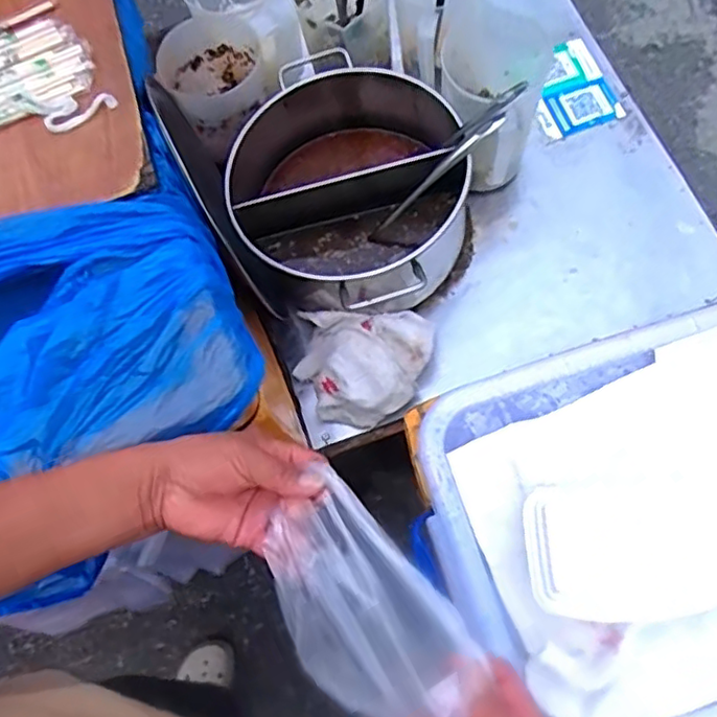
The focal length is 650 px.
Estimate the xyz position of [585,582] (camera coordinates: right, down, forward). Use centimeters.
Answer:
(20.6, 20.3, 58.8)

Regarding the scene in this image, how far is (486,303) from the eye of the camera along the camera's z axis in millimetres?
896

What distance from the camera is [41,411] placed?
0.569 m

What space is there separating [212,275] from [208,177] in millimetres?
378

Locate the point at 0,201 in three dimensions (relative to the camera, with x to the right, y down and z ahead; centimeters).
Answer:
(-36.2, -15.9, 65.8)

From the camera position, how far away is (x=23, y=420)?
1.851ft

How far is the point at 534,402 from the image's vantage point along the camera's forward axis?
68.7cm

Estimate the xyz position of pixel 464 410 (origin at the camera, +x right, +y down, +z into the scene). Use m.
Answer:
(0.112, 0.054, 0.684)

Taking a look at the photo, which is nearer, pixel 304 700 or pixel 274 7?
pixel 274 7

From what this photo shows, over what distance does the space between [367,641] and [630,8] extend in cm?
205.3

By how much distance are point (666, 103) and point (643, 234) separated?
3.473 ft

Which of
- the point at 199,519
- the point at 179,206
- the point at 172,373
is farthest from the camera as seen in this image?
the point at 179,206

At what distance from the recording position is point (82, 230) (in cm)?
60.5

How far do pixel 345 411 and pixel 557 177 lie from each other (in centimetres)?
47.4

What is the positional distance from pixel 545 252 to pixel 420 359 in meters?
0.252

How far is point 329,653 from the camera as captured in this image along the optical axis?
1.453 feet

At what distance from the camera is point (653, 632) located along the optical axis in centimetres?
58.2

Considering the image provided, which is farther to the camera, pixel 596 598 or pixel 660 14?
pixel 660 14

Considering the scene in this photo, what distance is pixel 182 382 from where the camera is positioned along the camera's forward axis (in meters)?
0.553

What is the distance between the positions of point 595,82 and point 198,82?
0.600 meters

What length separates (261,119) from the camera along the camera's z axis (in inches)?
34.37

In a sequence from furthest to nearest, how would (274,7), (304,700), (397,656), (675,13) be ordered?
1. (675,13)
2. (304,700)
3. (274,7)
4. (397,656)

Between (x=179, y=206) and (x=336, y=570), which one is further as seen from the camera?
(x=179, y=206)
